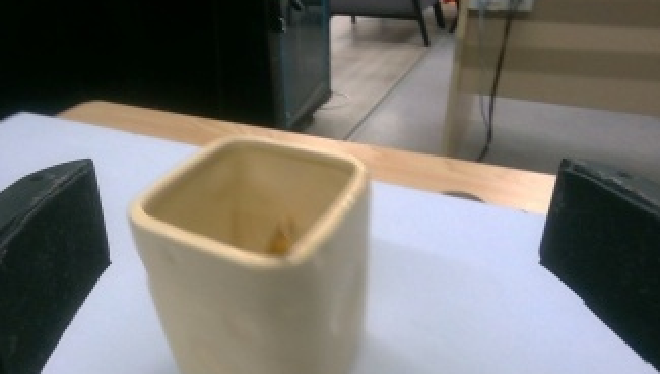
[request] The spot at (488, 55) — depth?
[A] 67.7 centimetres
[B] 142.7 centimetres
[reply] [B] 142.7 centimetres
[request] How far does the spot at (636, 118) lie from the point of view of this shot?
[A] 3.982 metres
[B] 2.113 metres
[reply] [B] 2.113 metres
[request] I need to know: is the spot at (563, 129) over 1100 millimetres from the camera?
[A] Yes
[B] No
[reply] [A] Yes
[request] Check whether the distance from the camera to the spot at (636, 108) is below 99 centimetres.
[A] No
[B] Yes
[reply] [A] No
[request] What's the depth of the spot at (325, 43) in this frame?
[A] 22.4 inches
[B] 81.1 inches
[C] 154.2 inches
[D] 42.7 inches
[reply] [B] 81.1 inches
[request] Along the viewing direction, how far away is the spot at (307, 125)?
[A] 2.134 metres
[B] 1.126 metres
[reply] [A] 2.134 metres
